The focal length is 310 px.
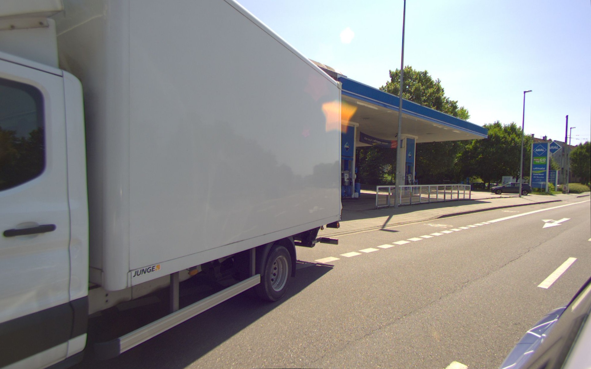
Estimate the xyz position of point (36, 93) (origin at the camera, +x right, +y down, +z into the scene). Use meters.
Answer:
(-1.48, -0.49, 1.78)

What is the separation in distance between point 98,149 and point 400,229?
9.25m

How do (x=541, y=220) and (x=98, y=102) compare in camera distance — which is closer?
(x=98, y=102)

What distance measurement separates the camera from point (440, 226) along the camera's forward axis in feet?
34.7

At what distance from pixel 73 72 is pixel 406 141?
2351 centimetres

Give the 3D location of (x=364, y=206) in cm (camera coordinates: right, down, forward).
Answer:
(368, 125, 1533)

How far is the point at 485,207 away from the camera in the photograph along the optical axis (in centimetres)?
1723

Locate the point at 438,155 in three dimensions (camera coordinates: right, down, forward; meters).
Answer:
(18.56, -3.15, 38.63)

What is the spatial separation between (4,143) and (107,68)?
2.53ft

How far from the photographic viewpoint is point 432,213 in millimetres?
13759

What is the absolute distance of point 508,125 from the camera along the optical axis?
50796 millimetres

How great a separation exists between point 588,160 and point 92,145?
300 ft

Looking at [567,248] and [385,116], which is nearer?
[567,248]

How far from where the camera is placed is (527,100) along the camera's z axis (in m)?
30.1

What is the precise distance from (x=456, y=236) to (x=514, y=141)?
51016mm

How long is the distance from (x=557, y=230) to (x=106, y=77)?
12.8 meters

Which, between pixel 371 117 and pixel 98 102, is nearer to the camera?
pixel 98 102

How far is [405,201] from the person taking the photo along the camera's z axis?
1860 centimetres

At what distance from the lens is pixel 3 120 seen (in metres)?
1.69

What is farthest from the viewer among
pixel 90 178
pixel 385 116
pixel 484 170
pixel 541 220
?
pixel 484 170

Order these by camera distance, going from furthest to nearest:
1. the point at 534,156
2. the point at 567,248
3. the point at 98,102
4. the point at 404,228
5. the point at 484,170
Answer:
the point at 484,170, the point at 534,156, the point at 404,228, the point at 567,248, the point at 98,102

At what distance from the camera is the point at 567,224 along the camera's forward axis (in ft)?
37.5

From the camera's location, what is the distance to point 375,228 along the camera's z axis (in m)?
10.1
